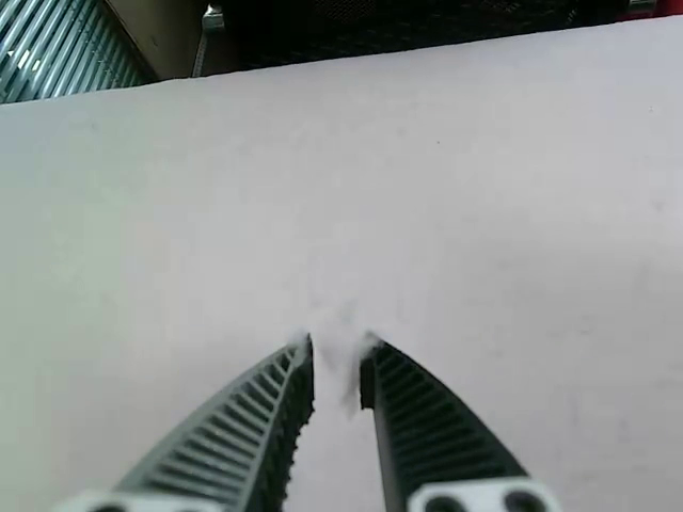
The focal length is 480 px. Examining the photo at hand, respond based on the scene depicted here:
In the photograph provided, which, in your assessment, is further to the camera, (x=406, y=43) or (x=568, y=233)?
(x=406, y=43)

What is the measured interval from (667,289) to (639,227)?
1.32 inches

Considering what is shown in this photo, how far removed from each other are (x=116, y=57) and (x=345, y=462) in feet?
3.405

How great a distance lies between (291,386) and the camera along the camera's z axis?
11.3cm

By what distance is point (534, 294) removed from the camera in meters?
0.216

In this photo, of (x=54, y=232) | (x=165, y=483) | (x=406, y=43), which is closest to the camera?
(x=165, y=483)

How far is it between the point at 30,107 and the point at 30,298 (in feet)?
0.560

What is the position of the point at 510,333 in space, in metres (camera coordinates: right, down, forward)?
(0.072, 0.033, 0.208)

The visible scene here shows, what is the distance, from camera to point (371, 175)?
0.268 meters

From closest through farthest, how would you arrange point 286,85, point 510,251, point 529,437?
1. point 529,437
2. point 510,251
3. point 286,85

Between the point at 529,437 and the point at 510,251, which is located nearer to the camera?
the point at 529,437

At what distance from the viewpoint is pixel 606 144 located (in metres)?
0.258

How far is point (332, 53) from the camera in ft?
1.804

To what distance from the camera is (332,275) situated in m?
0.235

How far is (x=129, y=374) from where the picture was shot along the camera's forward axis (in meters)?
0.219

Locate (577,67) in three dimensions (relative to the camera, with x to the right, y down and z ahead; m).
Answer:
(0.142, -0.114, 0.291)

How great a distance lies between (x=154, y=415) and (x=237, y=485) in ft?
0.467

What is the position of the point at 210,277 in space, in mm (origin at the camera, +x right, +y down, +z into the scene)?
(-67, 10, 244)

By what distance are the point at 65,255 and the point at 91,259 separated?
0.017 m

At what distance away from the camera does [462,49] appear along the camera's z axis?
315 mm

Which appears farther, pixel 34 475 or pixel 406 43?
pixel 406 43

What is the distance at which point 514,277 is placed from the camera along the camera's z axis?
22.2 cm

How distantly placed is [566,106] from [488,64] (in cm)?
5.7
